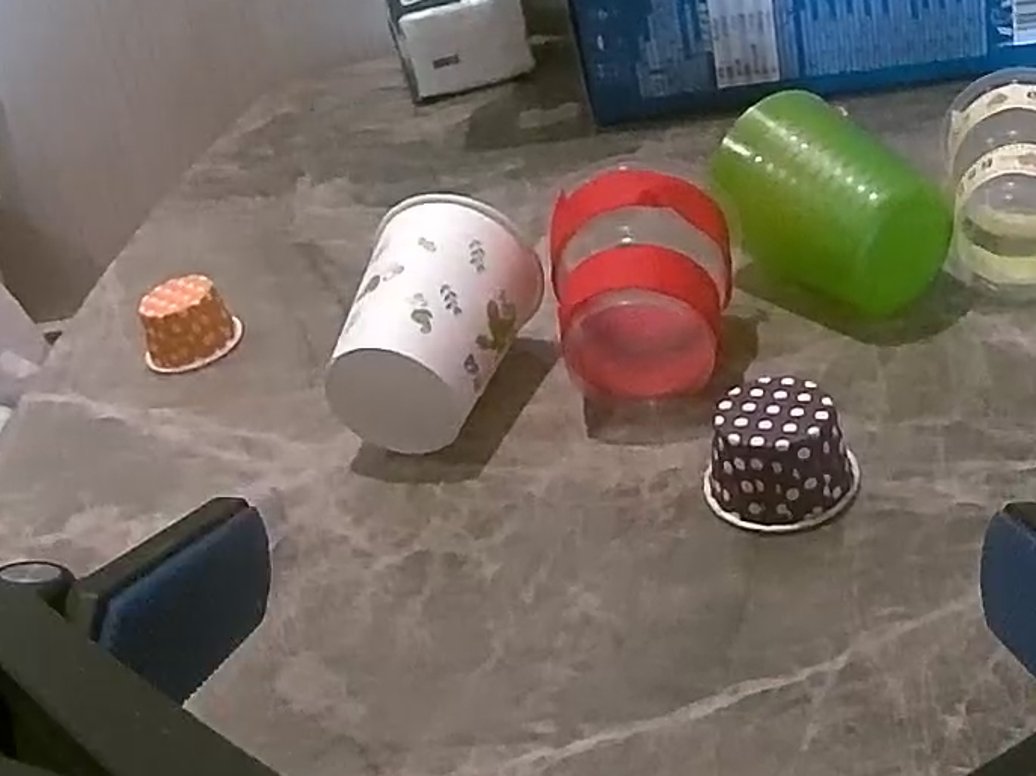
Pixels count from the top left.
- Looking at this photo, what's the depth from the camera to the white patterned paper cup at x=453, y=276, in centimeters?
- About 40.2 centimeters
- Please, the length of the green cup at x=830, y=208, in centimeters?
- About 10.0 centimeters
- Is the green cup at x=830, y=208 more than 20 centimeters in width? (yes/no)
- No
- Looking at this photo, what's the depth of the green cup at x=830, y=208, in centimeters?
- About 41.5 centimeters
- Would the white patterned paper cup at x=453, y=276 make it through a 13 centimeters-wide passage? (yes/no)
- Yes
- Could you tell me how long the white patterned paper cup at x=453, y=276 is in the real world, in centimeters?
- About 10.0 centimeters
